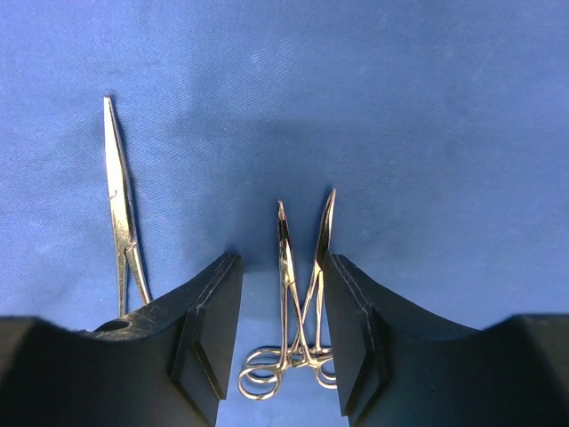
What depth would a depth sensor at the camera report for the longer instrument seen at <120, 204>? Tell me briefly. Answer: The distance from the camera to the longer instrument seen at <120, 204> is 12.5cm.
What depth would a depth sensor at the camera report for the spot at pixel <432, 149>? Tell me briefly. Answer: The distance from the camera to the spot at pixel <432, 149> is 12.5cm.
What depth would a depth sensor at the camera report for the spot at pixel <194, 247>? Tell me briefly. Answer: The distance from the camera to the spot at pixel <194, 247> is 14.0cm.
What depth would a depth sensor at the camera report for the spot at pixel <20, 109>? Tell me briefly. Answer: The distance from the camera to the spot at pixel <20, 109> is 10.6cm.
What depth would a depth sensor at the camera report for the spot at pixel <266, 174>? Tell me briefly. Answer: The distance from the camera to the spot at pixel <266, 174> is 12.5cm.
What depth would a depth sensor at the camera report for the spot at pixel <292, 254>? Tell me briefly. Answer: The distance from the camera to the spot at pixel <292, 254> is 14.4cm.
I'd like the distance from the camera to the spot at pixel <229, 138>. Tell me briefly. Answer: Seen from the camera, the spot at pixel <229, 138> lies at a depth of 11.7cm.
does the camera sit more than 30cm from the spot at pixel <388, 235> Answer: no
